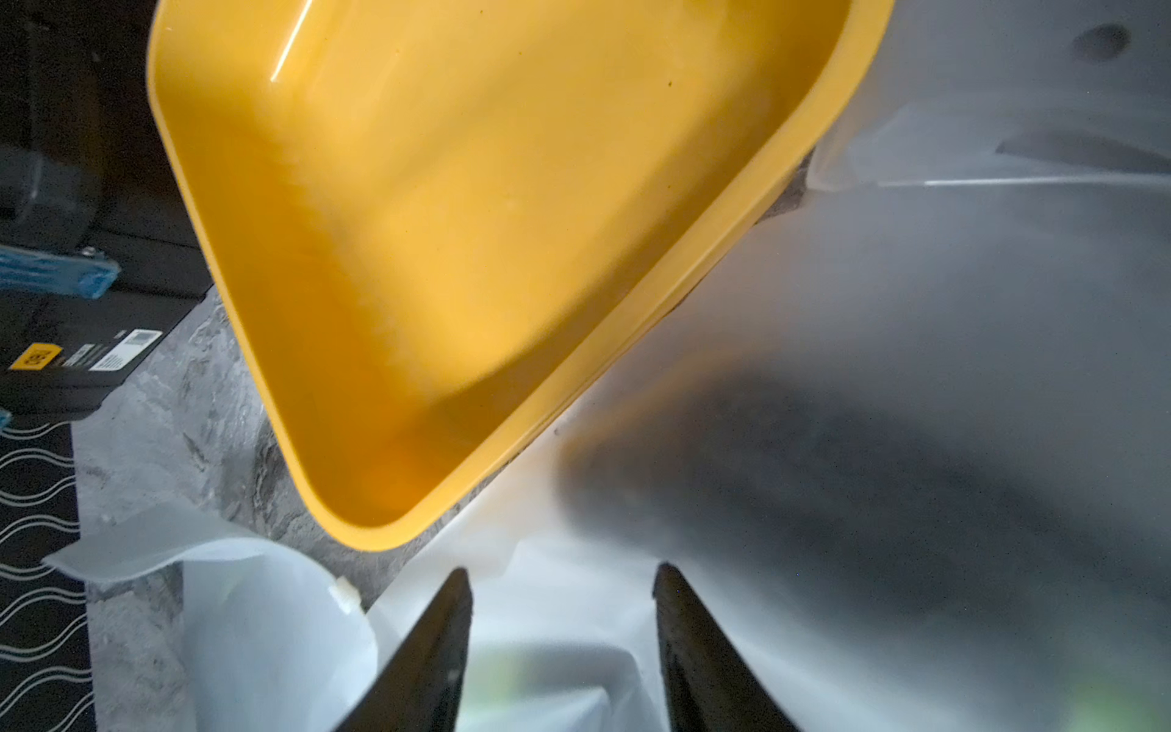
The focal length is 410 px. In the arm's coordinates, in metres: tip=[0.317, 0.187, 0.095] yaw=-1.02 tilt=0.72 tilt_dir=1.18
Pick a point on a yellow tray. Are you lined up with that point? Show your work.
Yellow tray: pixel (443, 254)
Spot straight below the gripper: (667, 506)
Gap right in the image: about -0.115 m
Gap up in the image: about 0.115 m
Image right, in the arm's axes = (cos(yaw), sin(yaw)) = (cos(-1.02), sin(-1.02)) = (0.523, -0.852)
Image up, in the arm's axes = (-sin(yaw), cos(yaw)) = (0.852, 0.523)
Move = gap right * image right + gap up * image up = -0.115 * (0.523, -0.852) + 0.115 * (0.852, 0.523) = (0.038, 0.158) m
New position = tip + move = (0.317, 0.187) + (0.038, 0.158) = (0.355, 0.345) m
Distance to move = sqrt(0.038^2 + 0.158^2) = 0.163 m
Lined up (within 0.02 m)? 0.163 >= 0.02, so no
